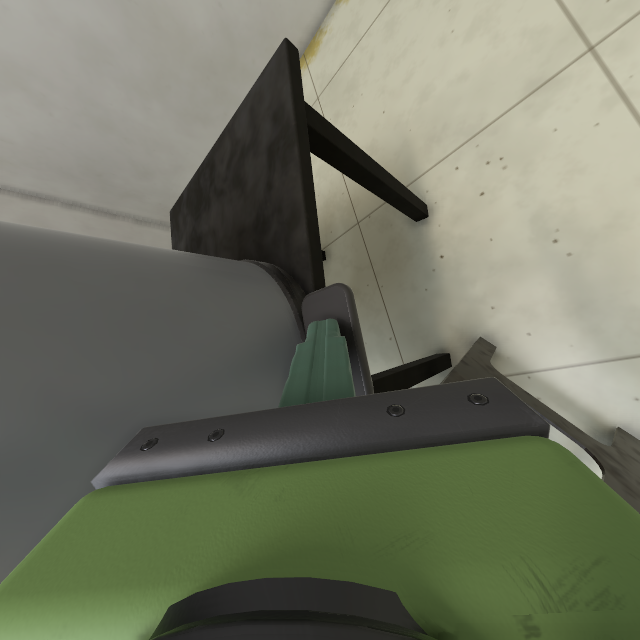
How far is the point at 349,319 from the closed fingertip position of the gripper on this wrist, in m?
0.02

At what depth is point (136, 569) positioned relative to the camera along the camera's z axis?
0.135 ft

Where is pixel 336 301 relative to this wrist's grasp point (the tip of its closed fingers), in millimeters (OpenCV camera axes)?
(8, -25, 1)

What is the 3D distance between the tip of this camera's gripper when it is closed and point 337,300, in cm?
2.7

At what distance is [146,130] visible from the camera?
3.283ft

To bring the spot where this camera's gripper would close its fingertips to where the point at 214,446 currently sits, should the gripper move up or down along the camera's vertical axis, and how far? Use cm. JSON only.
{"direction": "down", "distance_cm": 2.3}

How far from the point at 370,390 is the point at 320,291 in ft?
0.28

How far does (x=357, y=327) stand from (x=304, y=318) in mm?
50

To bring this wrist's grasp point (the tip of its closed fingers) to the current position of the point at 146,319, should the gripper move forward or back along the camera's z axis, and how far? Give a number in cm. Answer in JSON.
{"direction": "back", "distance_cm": 4.9}

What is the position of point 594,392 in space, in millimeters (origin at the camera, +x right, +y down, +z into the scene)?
(462, 122, 413)

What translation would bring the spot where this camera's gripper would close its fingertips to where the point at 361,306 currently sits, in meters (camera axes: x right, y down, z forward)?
(0.120, -0.051, 0.549)

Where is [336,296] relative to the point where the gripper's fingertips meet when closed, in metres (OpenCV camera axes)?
(0.008, -0.029, 0.001)

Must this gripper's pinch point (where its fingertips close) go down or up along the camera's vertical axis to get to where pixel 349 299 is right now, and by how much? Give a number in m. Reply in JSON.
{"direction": "up", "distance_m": 0.026}

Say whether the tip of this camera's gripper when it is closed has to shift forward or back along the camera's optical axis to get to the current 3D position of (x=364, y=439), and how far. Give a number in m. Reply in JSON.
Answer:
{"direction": "back", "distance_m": 0.127}

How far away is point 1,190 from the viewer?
42.34 inches

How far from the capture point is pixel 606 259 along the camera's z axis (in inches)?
15.82

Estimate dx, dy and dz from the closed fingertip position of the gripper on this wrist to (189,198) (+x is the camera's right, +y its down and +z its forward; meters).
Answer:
(-0.248, -0.238, 0.273)

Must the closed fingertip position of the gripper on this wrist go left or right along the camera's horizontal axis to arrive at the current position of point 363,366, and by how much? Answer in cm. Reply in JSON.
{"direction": "right", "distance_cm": 2.6}

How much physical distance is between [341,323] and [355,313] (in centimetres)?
1.3

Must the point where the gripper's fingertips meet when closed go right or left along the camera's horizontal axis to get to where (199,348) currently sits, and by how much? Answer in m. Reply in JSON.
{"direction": "left", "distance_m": 0.077}
